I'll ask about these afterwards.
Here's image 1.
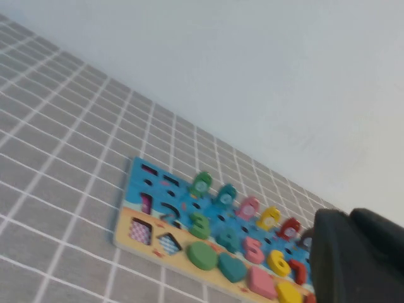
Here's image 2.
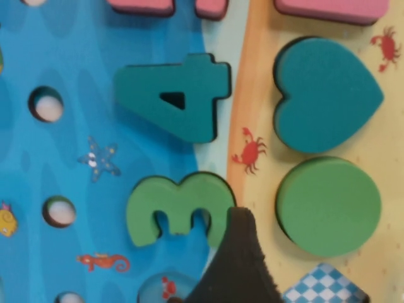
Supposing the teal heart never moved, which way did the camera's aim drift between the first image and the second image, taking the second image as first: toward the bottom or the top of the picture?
the top

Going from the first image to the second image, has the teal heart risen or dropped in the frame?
risen

